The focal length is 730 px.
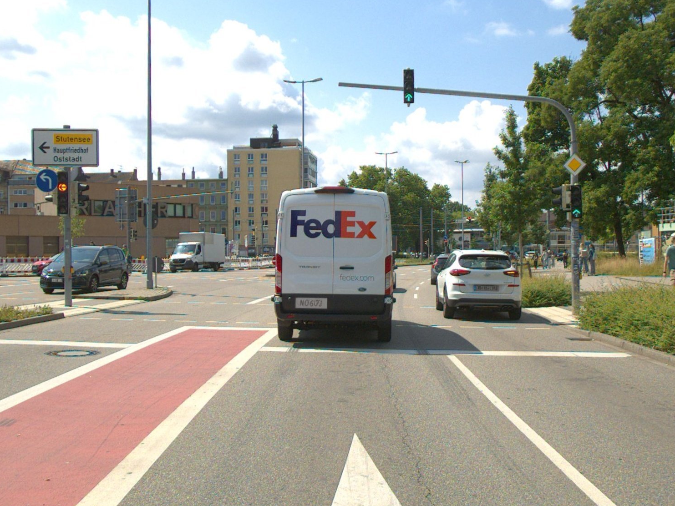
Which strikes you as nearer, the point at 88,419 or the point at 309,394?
the point at 88,419

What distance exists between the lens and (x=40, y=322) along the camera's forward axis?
15.3 meters

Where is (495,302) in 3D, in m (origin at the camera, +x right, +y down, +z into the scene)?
(3.66, 1.11, 17.01)

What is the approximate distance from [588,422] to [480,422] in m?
0.96

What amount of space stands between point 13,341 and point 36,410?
19.1 ft

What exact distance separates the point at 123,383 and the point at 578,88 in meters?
48.2

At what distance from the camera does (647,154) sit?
4667 centimetres

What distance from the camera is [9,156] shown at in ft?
62.6

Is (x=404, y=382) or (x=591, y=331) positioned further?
(x=591, y=331)

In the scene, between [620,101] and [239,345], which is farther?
[620,101]

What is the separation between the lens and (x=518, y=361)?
10.4 metres

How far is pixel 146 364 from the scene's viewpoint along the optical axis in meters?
10.00

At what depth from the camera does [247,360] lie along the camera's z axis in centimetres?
1038

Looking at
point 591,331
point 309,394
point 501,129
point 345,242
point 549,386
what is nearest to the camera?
point 309,394

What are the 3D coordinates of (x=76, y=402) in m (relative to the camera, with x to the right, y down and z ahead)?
(-2.65, 1.44, 7.50)

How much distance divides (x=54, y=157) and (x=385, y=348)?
39.1ft

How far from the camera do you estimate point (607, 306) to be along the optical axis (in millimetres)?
13640

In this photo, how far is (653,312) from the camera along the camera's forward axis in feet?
39.0

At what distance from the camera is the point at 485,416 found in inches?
274

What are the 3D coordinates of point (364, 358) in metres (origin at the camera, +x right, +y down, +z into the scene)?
(0.40, 1.46, 10.65)

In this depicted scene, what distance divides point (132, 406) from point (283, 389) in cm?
172

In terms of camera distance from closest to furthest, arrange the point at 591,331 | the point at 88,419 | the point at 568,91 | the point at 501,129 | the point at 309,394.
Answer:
1. the point at 88,419
2. the point at 309,394
3. the point at 591,331
4. the point at 501,129
5. the point at 568,91

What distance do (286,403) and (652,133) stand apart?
46.1m
